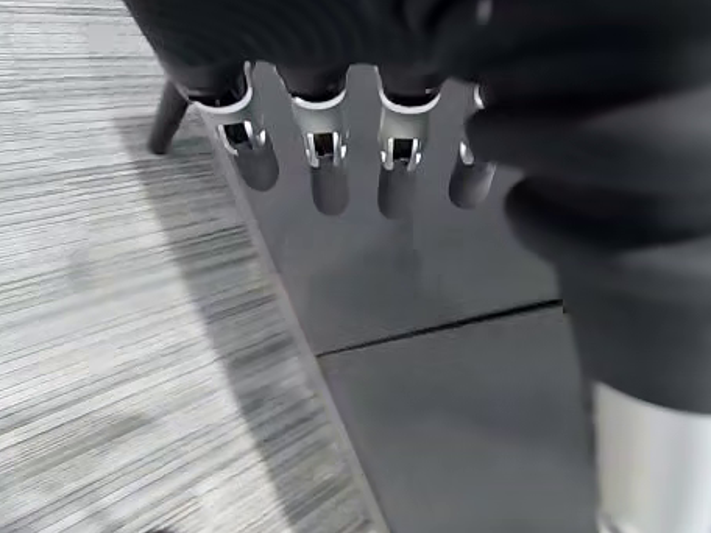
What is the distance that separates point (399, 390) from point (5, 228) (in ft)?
1.500

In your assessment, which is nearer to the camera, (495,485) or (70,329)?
(495,485)

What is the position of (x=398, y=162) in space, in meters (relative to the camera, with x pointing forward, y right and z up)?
(0.168, 0.015, 0.036)

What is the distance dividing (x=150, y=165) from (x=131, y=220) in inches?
3.05

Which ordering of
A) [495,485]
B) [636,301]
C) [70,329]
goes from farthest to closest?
[70,329] > [495,485] > [636,301]

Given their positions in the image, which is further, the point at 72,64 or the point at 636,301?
the point at 72,64

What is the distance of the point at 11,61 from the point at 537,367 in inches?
25.55

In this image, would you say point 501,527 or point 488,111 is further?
point 501,527

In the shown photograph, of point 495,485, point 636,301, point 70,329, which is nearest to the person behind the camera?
point 636,301

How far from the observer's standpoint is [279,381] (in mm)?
655

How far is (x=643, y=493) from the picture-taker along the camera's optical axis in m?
0.079

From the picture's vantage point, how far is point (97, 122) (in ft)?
1.990

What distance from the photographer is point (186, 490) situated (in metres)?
0.562

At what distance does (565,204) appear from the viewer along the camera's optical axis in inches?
2.57

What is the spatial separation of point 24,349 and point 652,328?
1.952ft

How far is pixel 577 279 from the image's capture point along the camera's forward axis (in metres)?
0.067

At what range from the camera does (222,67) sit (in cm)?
9.3

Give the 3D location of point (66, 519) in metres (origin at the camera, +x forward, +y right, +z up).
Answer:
(0.497, -0.292, -0.256)

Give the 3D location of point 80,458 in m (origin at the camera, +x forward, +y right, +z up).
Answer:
(0.515, -0.287, -0.201)

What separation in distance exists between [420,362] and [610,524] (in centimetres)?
24.4

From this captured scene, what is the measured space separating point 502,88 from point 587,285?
3.0cm

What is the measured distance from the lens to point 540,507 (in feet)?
0.941

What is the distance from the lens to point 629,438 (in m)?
0.076
